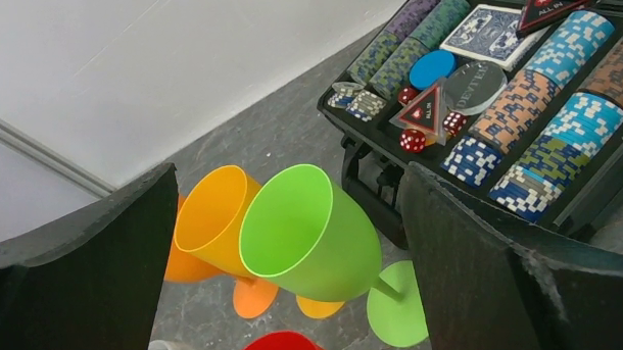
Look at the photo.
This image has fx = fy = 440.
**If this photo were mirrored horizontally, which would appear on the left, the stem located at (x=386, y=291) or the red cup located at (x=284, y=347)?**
The stem

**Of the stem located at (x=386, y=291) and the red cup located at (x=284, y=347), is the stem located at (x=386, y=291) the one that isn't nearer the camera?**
Yes

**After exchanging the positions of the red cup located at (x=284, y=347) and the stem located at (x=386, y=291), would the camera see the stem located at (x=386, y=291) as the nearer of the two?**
Yes

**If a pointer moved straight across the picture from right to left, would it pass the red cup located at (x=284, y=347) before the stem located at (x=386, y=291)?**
No

